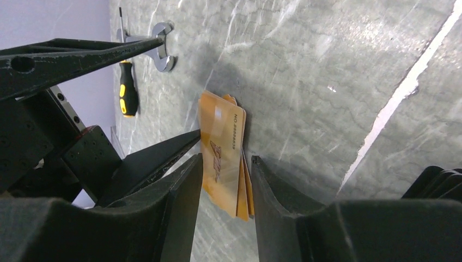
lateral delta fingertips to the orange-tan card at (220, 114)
0.2 inches to the left
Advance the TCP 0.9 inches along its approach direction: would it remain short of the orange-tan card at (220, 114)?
yes
